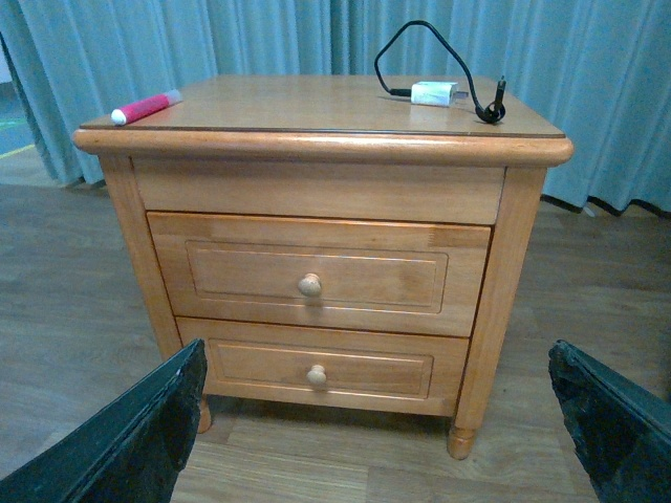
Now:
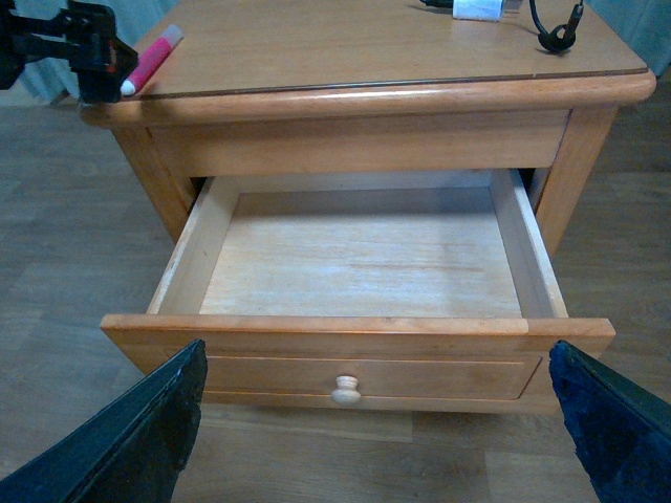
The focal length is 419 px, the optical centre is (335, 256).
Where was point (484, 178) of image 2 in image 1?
hidden
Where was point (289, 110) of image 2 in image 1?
[256, 147]
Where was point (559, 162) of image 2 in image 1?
[501, 219]
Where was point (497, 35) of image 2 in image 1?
[445, 113]
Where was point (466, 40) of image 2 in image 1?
[418, 114]
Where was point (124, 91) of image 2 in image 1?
[115, 119]
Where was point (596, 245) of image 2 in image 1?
hidden
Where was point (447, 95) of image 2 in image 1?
[394, 144]
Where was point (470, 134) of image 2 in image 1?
[417, 185]
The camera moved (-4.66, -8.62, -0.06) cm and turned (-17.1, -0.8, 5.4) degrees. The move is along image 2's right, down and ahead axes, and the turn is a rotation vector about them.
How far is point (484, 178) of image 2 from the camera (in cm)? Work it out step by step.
Same point in image 1: hidden, so can't triangulate
Depth by eye: about 51.5 cm
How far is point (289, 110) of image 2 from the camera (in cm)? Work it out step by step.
Same point in image 1: (256, 147)
Lens distortion: small
Without the rotation = (256, 147) rotated by (17.1, 0.8, -5.4) degrees = (234, 8)
Shift in y = 8 - 110 = -102 px
Pixels from centre = 8 - 256 = -248 px
Depth = (focal length * move down - pixels from centre * move ahead) / shift = (419 * (-8.62) - (-248) * (-0.06)) / (-102) = (-3611.78 - 14.88) / (-102) = -3626.66 / (-102) = 35.6 cm
